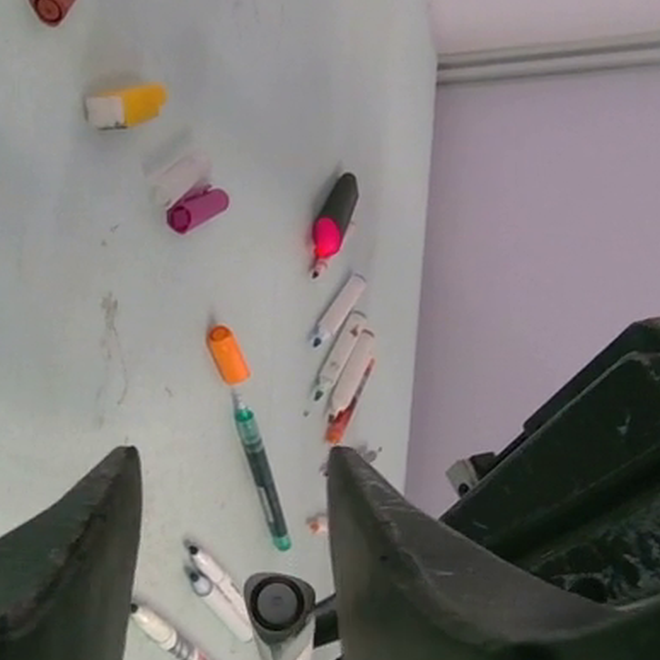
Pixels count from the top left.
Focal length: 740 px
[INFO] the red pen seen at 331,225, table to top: 1.6 centimeters
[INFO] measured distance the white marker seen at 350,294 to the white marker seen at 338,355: 4.8 centimeters
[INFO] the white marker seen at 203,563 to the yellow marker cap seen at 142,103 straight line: 20.6 centimeters
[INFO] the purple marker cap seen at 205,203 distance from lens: 31.4 centimeters
